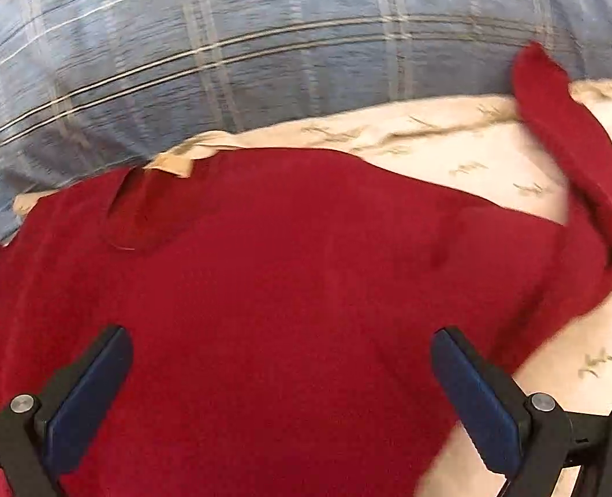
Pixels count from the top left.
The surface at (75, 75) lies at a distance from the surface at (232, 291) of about 25.1 centimeters.
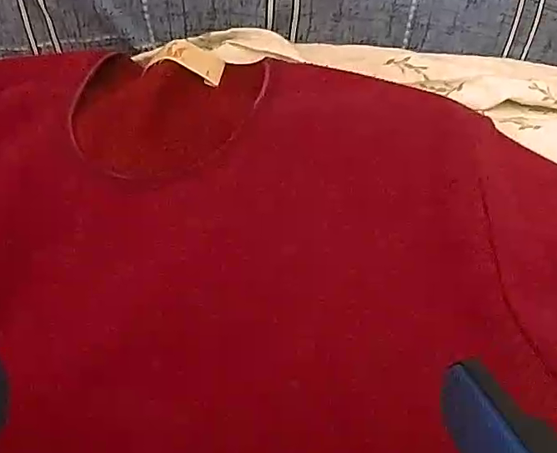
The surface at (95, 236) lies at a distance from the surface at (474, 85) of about 22.5 centimeters.
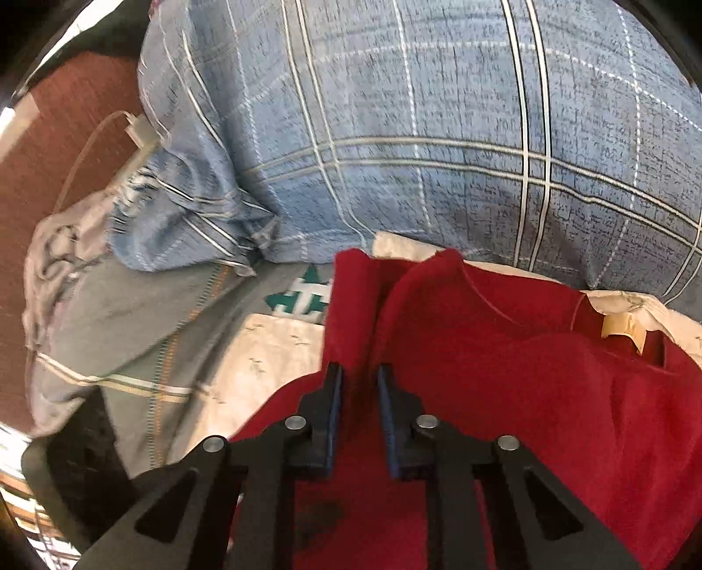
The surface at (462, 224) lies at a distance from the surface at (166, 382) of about 32.9 centimeters.
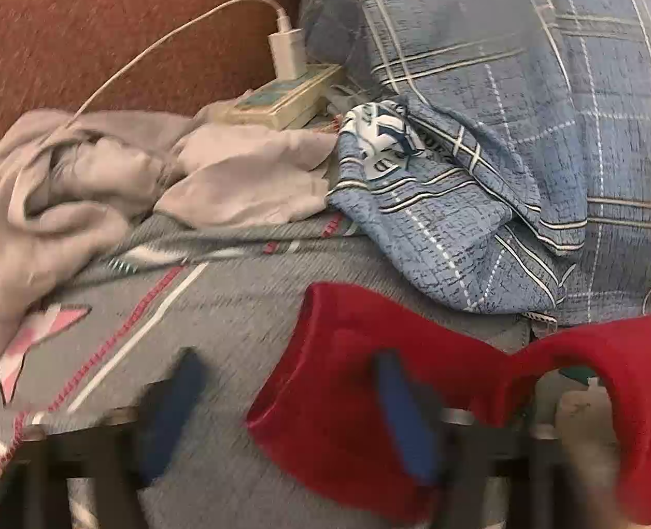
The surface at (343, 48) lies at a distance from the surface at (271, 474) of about 35.2 centimeters.
